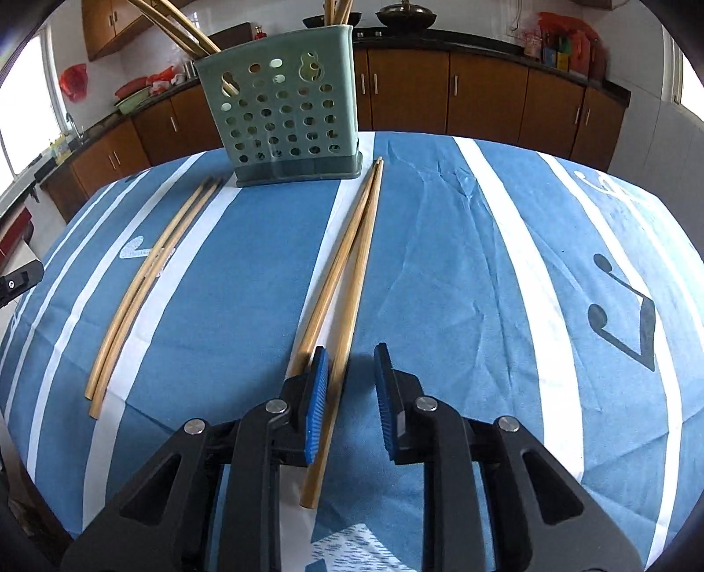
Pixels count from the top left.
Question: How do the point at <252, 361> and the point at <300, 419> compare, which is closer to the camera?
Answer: The point at <300, 419>

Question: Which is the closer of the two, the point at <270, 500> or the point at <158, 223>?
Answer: The point at <270, 500>

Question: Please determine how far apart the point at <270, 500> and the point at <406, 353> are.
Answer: About 97 millimetres

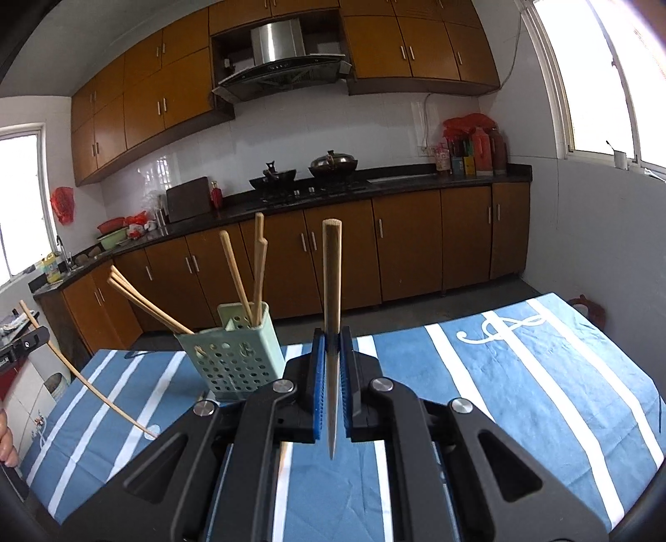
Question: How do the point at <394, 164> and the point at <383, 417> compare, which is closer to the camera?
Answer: The point at <383, 417>

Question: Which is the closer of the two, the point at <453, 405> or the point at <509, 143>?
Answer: The point at <453, 405>

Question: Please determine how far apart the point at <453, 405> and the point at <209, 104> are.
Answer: About 1812 millimetres

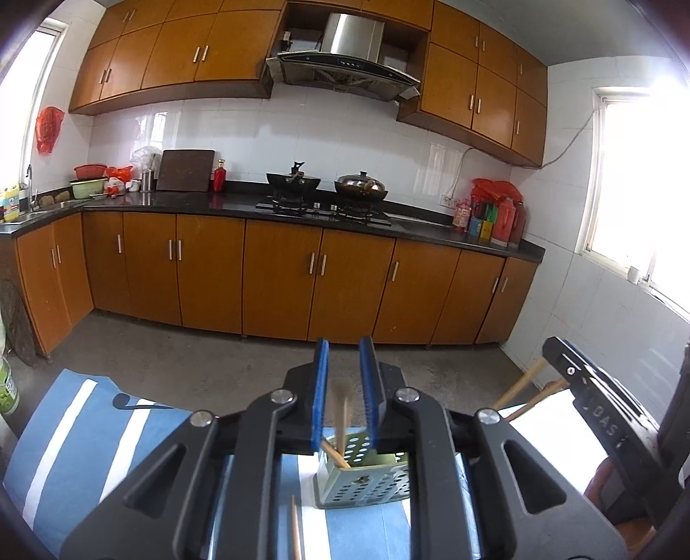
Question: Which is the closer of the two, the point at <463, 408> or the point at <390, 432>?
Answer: The point at <390, 432>

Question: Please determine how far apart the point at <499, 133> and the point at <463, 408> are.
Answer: About 1714 millimetres

